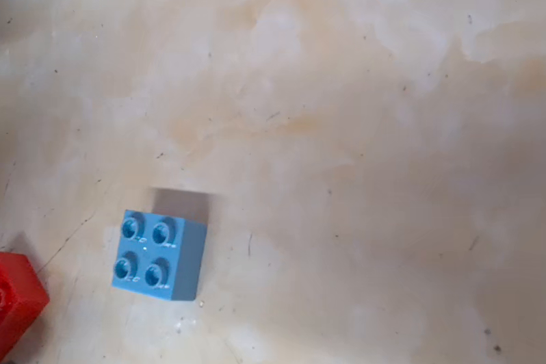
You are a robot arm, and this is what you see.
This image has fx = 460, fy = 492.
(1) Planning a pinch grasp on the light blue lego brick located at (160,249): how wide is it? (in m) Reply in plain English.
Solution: The light blue lego brick located at (160,249) has a width of 0.037 m.
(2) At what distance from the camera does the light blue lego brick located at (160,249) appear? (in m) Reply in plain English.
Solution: Along the camera's viewing axis, the light blue lego brick located at (160,249) is 0.193 m out.
